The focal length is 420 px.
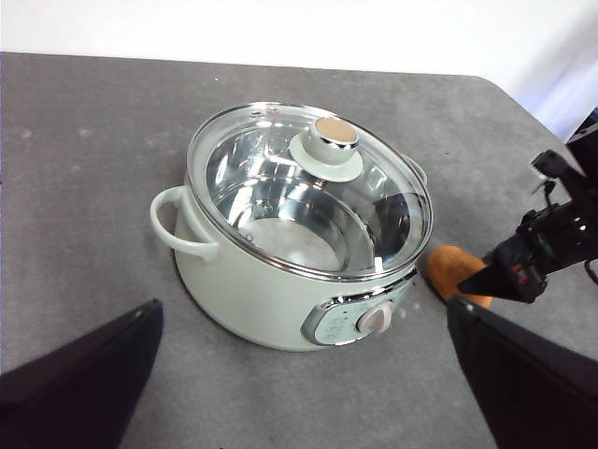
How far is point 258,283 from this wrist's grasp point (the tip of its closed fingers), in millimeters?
212

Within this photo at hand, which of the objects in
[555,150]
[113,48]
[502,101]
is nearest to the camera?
[113,48]

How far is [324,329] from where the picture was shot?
1.201 feet

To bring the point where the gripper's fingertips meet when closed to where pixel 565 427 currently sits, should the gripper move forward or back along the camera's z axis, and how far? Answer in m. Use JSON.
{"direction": "back", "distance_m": 0.049}

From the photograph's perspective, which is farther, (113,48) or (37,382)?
(113,48)

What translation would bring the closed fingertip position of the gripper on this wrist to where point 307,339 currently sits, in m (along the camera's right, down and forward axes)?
(0.002, 0.074, 0.244)

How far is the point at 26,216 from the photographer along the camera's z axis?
0.451 meters

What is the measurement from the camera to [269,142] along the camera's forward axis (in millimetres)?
464

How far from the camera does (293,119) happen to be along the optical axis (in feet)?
1.550

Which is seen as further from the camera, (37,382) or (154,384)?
(154,384)

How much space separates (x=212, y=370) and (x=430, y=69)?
90.5 cm

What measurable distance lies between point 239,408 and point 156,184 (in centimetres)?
29.4

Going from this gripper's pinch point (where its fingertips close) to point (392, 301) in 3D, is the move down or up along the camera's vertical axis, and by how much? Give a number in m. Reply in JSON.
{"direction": "down", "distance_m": 0.042}

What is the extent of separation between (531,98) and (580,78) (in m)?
0.187

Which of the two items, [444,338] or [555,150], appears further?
[555,150]

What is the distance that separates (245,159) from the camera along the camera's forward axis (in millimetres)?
457

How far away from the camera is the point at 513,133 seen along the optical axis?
0.923m

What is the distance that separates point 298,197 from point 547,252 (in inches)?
10.55

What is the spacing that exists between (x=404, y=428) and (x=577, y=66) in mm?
1307

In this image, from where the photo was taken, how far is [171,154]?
0.579 m

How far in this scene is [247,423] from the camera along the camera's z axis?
372mm

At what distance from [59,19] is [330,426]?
67.5cm

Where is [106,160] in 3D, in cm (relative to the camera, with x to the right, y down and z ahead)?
(-25.3, -8.2, 53.9)

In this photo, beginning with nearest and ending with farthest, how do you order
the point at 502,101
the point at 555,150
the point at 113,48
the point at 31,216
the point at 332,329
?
the point at 332,329 → the point at 31,216 → the point at 113,48 → the point at 555,150 → the point at 502,101

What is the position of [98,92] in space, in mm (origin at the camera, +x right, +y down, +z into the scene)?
(-305, -196, 628)

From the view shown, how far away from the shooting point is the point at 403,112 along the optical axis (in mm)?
850

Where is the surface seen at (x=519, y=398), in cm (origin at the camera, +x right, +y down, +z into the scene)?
(4.9, 4.0, 9.7)
